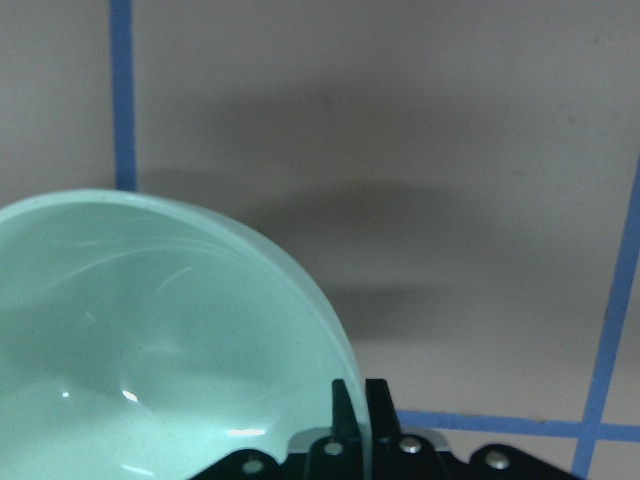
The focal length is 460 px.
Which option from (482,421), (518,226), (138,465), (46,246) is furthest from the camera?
(482,421)

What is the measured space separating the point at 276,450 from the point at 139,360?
0.069m

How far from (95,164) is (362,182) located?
4.66 inches

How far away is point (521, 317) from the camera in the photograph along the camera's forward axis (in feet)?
0.718

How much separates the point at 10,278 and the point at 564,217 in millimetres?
225

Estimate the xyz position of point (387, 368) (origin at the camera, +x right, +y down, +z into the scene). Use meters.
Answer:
(0.031, 0.061, 0.225)

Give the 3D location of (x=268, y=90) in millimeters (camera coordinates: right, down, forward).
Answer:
(-23, -65, 198)

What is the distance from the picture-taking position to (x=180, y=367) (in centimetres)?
19.8

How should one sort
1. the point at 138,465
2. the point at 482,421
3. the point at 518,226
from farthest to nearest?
the point at 482,421 → the point at 518,226 → the point at 138,465

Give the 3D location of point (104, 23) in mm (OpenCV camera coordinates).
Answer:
(-91, -91, 193)

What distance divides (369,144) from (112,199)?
0.106 metres

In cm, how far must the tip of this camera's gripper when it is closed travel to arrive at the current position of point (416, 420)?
8.5

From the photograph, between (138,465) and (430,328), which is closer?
(138,465)

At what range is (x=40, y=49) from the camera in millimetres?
194

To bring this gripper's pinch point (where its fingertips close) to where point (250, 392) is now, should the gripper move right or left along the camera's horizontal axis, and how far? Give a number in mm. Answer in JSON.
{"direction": "left", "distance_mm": 43}

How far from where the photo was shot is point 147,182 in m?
0.207

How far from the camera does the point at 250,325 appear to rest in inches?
7.59

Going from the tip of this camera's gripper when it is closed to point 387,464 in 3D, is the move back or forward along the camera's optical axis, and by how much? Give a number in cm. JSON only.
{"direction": "back", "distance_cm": 5.2}

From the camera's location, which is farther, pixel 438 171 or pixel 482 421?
pixel 482 421

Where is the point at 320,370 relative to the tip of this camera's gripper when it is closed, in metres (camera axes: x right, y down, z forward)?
(-0.013, -0.007, 0.021)

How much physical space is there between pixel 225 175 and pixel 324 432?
0.122 meters

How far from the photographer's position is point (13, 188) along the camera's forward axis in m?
0.207

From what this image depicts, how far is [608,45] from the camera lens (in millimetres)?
192

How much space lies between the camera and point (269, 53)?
194mm

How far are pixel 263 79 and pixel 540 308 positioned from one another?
16.3 cm

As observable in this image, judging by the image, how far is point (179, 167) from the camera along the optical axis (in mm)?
205

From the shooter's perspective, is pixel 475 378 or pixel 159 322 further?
pixel 475 378
